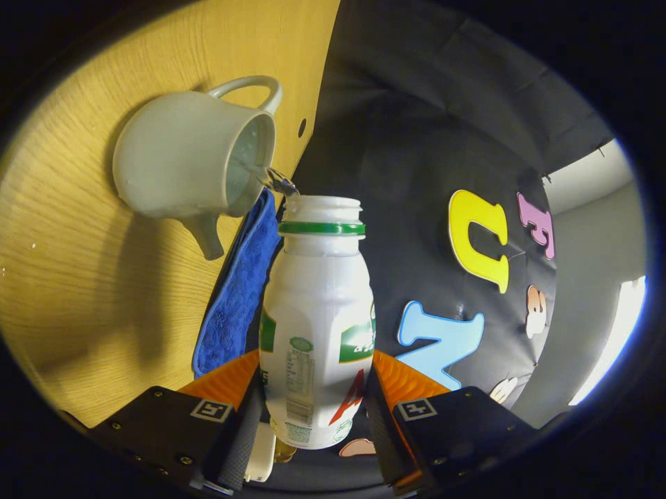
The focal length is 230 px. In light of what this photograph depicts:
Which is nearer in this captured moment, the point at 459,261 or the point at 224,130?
the point at 224,130

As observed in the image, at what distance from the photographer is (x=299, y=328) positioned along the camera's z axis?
0.080 meters

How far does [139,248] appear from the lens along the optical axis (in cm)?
10.4

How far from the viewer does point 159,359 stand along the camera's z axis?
133 mm

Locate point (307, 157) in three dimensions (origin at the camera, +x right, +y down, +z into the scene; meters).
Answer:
(-0.063, -0.282, 0.545)

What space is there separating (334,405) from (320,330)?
55 millimetres

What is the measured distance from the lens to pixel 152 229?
113 mm

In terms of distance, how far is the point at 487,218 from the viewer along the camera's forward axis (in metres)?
0.589

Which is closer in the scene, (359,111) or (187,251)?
(187,251)

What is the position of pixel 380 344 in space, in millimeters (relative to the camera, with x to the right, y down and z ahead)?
(114, 245, 458)

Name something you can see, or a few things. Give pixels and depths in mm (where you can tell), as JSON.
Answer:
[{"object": "uncovered teapot", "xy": [180, 156], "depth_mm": 59}, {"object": "water bottle", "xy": [317, 326]}]

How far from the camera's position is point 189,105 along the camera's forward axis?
0.182 feet

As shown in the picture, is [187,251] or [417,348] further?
[417,348]

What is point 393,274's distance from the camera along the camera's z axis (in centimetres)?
50.3

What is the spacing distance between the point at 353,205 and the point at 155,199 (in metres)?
0.085

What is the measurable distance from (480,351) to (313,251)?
0.721 meters

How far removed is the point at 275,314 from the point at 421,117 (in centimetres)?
83.9

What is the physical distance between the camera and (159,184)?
62mm
